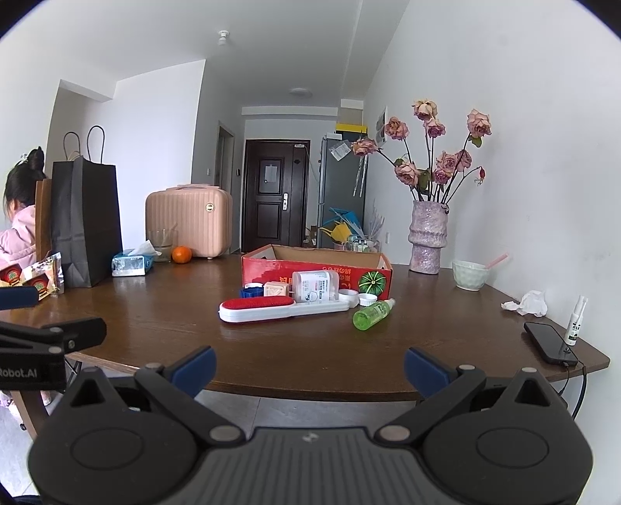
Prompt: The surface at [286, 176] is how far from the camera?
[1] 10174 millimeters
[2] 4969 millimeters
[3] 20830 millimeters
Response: 2

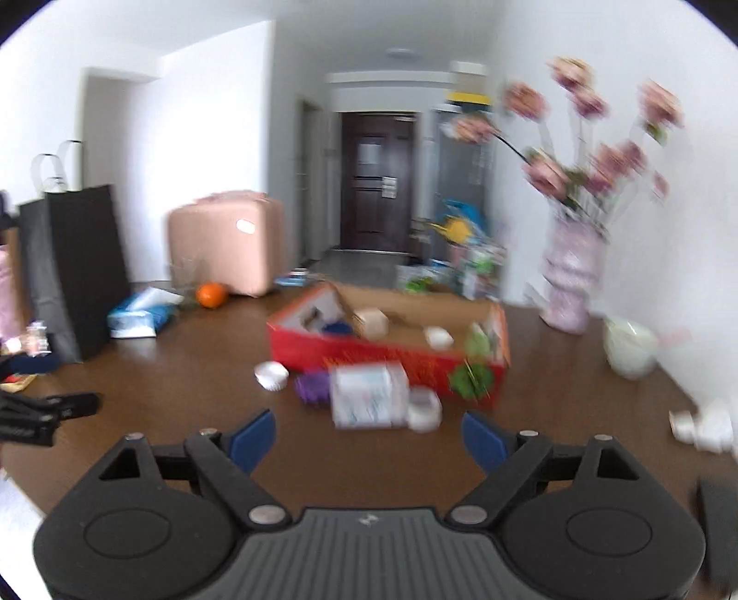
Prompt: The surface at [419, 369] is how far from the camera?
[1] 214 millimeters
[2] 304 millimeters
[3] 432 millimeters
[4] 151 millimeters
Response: 3

